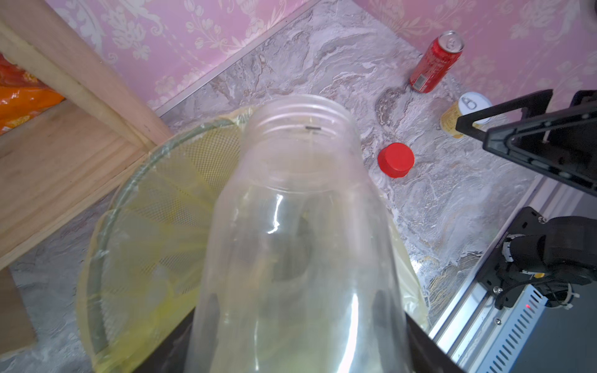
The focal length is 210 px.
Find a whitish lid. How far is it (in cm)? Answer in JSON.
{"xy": [473, 101], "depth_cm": 45.9}
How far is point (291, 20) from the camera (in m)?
0.60
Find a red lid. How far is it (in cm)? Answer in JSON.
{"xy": [396, 157], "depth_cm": 45.2}
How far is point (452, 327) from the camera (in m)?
0.39
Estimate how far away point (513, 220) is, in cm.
44.6
